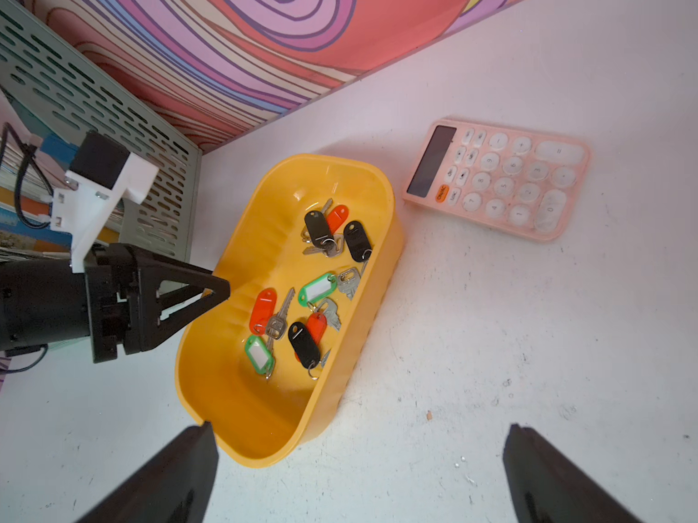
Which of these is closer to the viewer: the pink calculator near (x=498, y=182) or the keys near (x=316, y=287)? The pink calculator.
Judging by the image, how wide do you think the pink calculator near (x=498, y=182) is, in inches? 3.4 inches.
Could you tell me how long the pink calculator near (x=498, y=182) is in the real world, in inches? 5.5 inches.
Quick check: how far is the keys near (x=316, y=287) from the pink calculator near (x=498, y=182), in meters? 0.201 meters.
